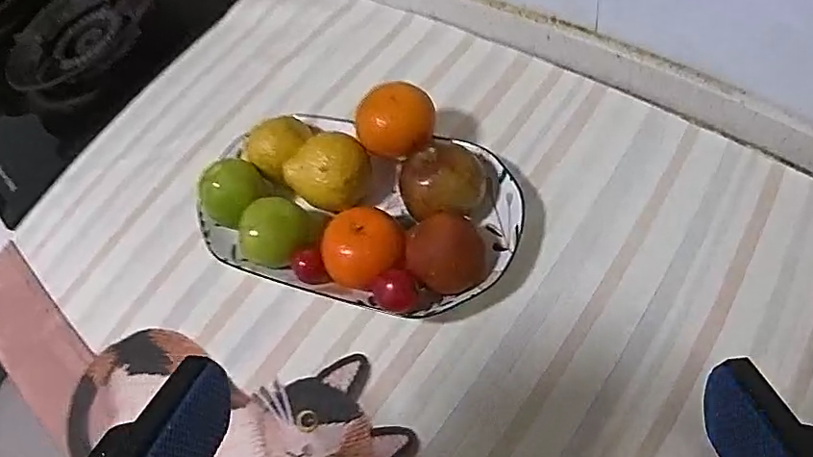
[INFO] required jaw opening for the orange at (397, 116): 6 cm
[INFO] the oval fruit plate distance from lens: 45 cm
